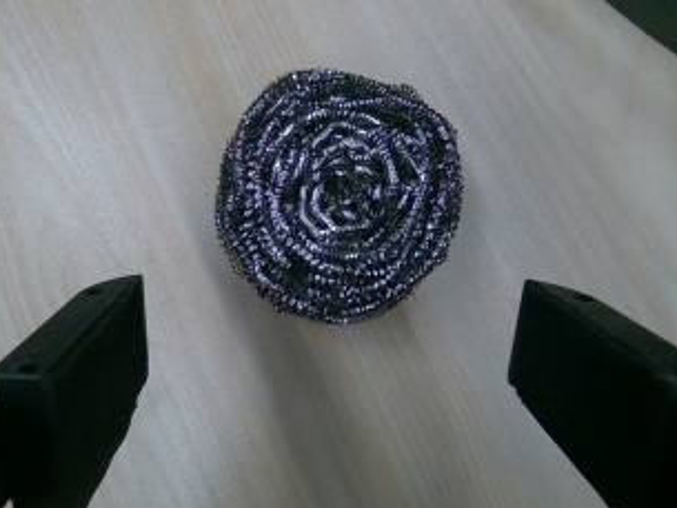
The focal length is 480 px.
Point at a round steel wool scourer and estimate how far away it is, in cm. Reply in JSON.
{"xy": [338, 194], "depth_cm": 10.4}
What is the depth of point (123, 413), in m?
0.08
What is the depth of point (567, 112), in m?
0.14
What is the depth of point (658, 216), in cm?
13.7
